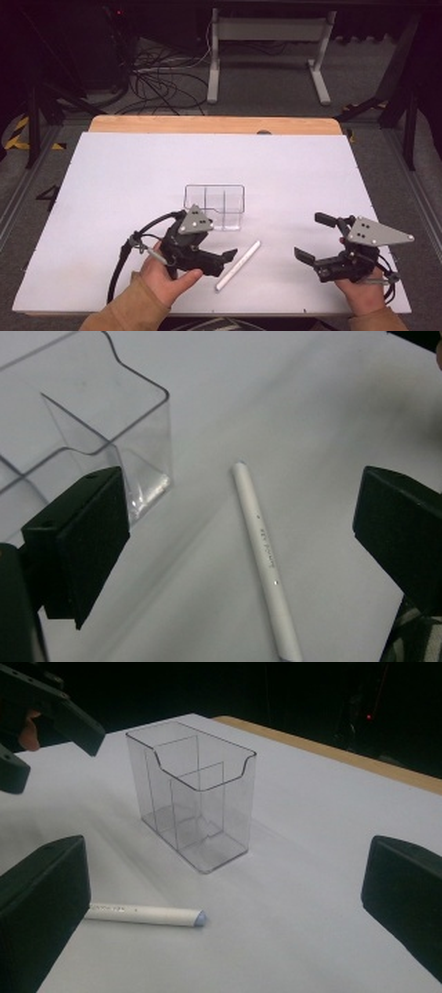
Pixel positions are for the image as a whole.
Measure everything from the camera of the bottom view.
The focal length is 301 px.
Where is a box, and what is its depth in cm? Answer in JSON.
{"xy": [194, 792], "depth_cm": 22.7}
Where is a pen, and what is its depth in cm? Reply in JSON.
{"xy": [147, 914], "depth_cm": 22.6}
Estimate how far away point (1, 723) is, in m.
0.229
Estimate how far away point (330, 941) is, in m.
0.214
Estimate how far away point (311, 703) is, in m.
1.868
